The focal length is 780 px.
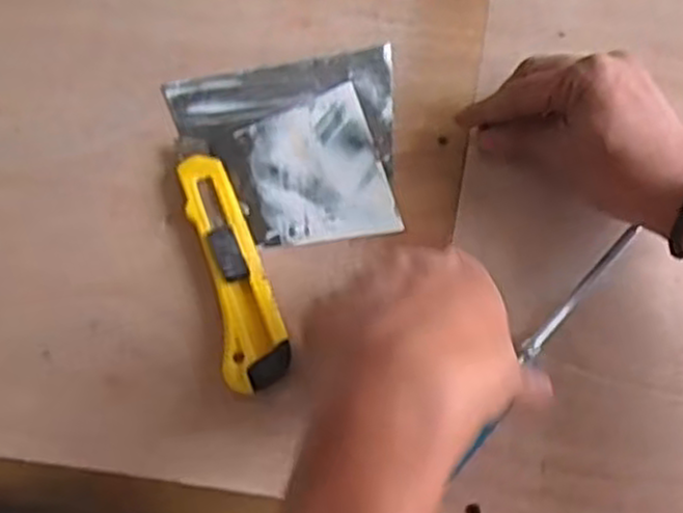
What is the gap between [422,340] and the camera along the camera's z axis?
27.3 centimetres

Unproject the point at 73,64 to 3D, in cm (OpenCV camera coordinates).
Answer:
(-16.9, -12.4, 53.7)

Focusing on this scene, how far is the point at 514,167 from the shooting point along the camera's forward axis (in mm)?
456

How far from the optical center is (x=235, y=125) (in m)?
0.503

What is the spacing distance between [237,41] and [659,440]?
36.4 cm

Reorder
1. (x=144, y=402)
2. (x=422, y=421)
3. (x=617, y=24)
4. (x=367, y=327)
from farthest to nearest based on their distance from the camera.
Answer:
(x=617, y=24) → (x=144, y=402) → (x=367, y=327) → (x=422, y=421)

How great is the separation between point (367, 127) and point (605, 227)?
16.0 cm

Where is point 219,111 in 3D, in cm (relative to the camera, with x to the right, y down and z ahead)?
(-7.4, -9.1, 50.9)

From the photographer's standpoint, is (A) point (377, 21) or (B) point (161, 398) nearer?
(B) point (161, 398)

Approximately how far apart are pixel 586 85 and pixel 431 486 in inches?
9.41

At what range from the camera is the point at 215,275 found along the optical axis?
0.453m

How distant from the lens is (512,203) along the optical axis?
45.2cm

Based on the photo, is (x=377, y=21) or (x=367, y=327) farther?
(x=377, y=21)

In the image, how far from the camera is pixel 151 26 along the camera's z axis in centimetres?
54.4

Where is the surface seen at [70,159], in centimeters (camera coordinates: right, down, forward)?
(-16.1, -5.9, 50.5)

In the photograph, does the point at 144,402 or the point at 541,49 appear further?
the point at 541,49

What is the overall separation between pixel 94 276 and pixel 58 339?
0.040 m

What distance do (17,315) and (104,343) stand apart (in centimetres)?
5.6

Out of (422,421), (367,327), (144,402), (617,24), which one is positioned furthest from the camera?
(617,24)

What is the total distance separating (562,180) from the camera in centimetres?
44.5

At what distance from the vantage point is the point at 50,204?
495 mm

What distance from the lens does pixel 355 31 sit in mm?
521

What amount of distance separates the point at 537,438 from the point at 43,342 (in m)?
0.280
